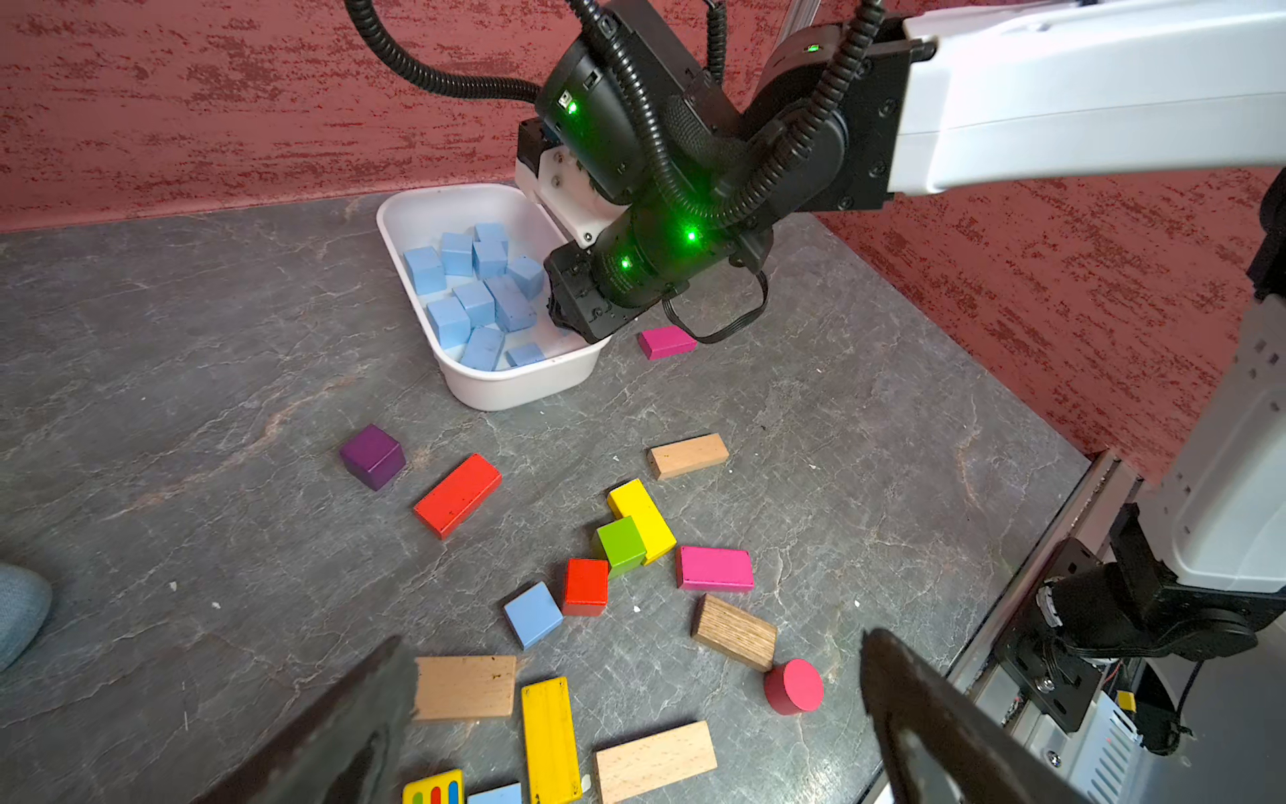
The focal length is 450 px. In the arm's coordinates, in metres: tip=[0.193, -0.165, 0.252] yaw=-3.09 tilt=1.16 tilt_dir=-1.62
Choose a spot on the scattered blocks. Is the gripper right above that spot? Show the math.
Scattered blocks: pixel (627, 543)
Where the gripper would land: (545, 742)
Offset right in the picture: about 0.045 m
Offset up in the picture: about 0.113 m
Picture right, in the arm's axes = (cos(yaw), sin(yaw)) = (cos(-3.09), sin(-3.09)) = (-0.999, -0.052)
Picture up, in the arm's axes = (-sin(yaw), cos(yaw)) = (0.052, -0.999)
Move = offset right * picture right + offset up * picture up = 0.045 * (-0.999, -0.052) + 0.113 * (0.052, -0.999) = (-0.039, -0.115) m
Goal = tip + move = (0.193, -0.165) + (-0.039, -0.115) = (0.154, -0.280) m
Length of the move = sqrt((-0.039)^2 + (-0.115)^2) = 0.121 m
Lined up (within 0.02 m)? 0.121 >= 0.02, so no
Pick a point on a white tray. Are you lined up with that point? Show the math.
White tray: pixel (487, 397)
Where the gripper would land: (545, 742)
Offset right in the picture: about -0.078 m
Offset up in the picture: about 0.220 m
Picture right, in the arm's axes = (cos(yaw), sin(yaw)) = (cos(-3.09), sin(-3.09)) = (-0.999, -0.052)
Picture up, in the arm's axes = (-sin(yaw), cos(yaw)) = (0.052, -0.999)
Move = offset right * picture right + offset up * picture up = -0.078 * (-0.999, -0.052) + 0.220 * (0.052, -0.999) = (0.089, -0.216) m
Goal = tip + move = (0.193, -0.165) + (0.089, -0.216) = (0.282, -0.381) m
Length of the move = sqrt(0.089^2 + (-0.216)^2) = 0.234 m
Lined up (within 0.02 m)? 0.234 >= 0.02, so no
